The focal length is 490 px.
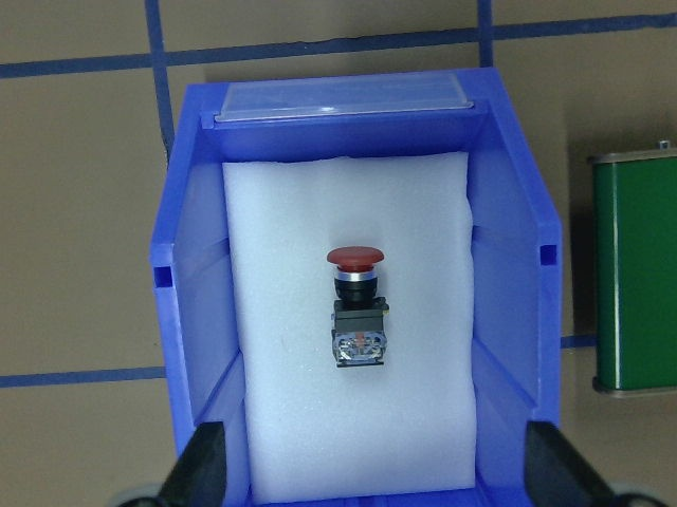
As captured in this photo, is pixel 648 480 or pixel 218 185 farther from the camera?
pixel 648 480

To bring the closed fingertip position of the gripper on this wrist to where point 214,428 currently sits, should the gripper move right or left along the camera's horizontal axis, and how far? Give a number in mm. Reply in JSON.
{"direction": "left", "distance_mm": 48}

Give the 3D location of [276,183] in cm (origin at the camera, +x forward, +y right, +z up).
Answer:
(34.0, -4.5, 5.0)

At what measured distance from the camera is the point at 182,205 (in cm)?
25.9

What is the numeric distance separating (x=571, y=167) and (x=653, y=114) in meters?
0.07

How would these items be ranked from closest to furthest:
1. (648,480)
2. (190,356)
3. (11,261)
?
(190,356) < (11,261) < (648,480)

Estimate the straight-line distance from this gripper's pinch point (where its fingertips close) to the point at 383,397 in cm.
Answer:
20.8

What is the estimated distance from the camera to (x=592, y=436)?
0.41 meters

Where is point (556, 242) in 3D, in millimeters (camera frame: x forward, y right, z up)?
(236, 104, 6)

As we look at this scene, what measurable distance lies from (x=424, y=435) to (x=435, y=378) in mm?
45

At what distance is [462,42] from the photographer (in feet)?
1.17

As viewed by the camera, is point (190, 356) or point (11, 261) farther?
point (11, 261)

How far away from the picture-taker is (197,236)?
28.0 centimetres

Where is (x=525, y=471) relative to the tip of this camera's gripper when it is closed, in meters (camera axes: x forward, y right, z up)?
(-0.015, 0.042, -0.007)

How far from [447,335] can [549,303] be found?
0.12m

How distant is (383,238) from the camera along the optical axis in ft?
1.13

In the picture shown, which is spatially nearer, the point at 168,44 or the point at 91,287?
the point at 168,44

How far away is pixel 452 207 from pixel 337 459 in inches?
8.09

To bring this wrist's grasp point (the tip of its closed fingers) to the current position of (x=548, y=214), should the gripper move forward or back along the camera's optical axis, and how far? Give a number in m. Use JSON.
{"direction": "forward", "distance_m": 0.078}

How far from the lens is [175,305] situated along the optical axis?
245mm

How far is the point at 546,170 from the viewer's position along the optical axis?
370 mm

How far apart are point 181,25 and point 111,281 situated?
198 mm

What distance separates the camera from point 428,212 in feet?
1.12

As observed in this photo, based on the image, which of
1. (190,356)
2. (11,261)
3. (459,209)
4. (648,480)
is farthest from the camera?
(648,480)

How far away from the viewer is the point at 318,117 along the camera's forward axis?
30.2cm

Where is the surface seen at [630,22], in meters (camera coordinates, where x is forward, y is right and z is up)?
(0.356, 0.211, 0.170)

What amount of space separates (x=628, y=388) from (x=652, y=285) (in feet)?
0.23
